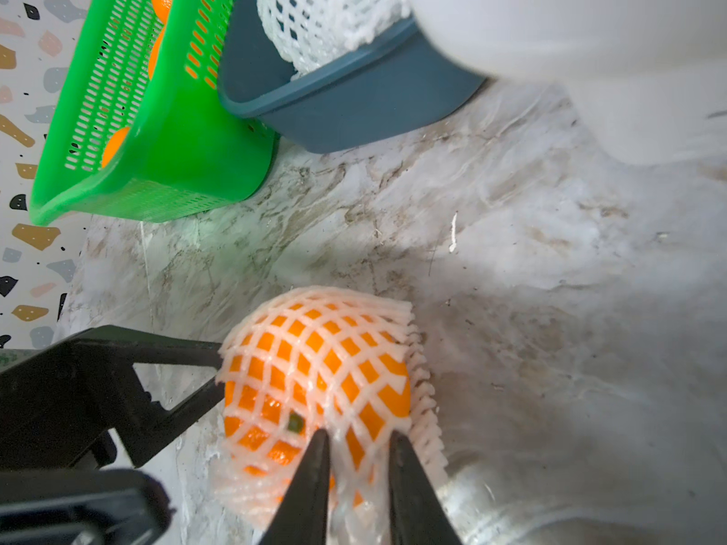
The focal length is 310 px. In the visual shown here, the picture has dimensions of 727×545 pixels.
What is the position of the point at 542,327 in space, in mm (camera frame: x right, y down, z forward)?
(71, 20, 122)

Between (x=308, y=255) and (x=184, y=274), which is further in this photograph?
(x=184, y=274)

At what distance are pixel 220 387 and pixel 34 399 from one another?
0.213 feet

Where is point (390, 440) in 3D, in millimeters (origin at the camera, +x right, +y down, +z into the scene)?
(8, 47, 93)

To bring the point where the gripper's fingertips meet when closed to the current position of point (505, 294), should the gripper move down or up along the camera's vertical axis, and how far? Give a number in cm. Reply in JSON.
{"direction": "up", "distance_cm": 4.1}

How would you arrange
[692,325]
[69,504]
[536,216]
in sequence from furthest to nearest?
[536,216] → [692,325] → [69,504]

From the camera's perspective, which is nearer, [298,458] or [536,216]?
[298,458]

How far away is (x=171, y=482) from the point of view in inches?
9.14

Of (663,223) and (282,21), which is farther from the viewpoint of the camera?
(282,21)

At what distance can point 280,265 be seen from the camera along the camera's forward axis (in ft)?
0.712

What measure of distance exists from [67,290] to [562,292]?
751 millimetres

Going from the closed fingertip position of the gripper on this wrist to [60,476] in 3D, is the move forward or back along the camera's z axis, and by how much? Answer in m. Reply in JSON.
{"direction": "back", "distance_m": 0.027}

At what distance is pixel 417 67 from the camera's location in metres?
0.130

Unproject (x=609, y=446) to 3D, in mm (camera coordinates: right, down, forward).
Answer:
(82, 55, 104)

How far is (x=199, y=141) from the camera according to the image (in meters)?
0.189

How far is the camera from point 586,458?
10.6 centimetres

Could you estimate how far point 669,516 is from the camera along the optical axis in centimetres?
9.3

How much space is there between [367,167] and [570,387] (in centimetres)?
14.6

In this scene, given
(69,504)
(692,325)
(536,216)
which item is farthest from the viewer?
(536,216)

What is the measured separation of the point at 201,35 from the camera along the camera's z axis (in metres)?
0.170

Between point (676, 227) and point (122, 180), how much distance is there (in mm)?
246

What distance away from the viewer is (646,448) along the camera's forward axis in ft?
0.326

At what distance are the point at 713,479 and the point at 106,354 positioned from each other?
0.728 ft

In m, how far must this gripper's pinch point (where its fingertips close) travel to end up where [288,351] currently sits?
0.043

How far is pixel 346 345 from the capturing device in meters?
0.113

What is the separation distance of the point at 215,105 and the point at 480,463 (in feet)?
0.744

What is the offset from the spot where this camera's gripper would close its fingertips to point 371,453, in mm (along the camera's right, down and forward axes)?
(3, 1, -2)
